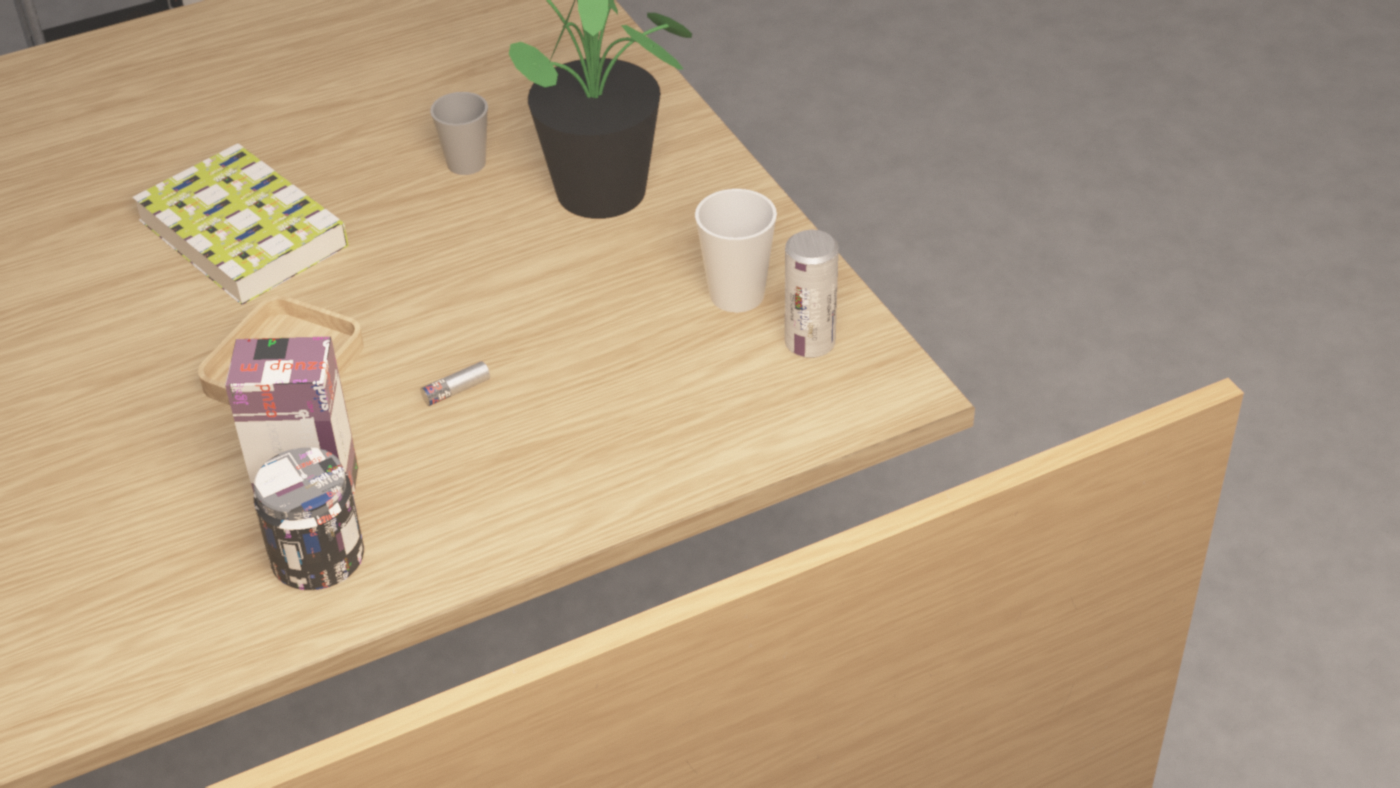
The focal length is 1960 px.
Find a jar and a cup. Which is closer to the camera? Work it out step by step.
Jar: at (308, 518), depth ≈ 174.7 cm
Cup: at (736, 246), depth ≈ 200.4 cm
Comparison: 174.7 < 200.4
Closer: jar
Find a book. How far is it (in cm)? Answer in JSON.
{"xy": [241, 223], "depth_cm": 215.7}
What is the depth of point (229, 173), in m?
2.22
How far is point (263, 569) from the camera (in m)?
1.83
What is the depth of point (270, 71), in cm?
242.8
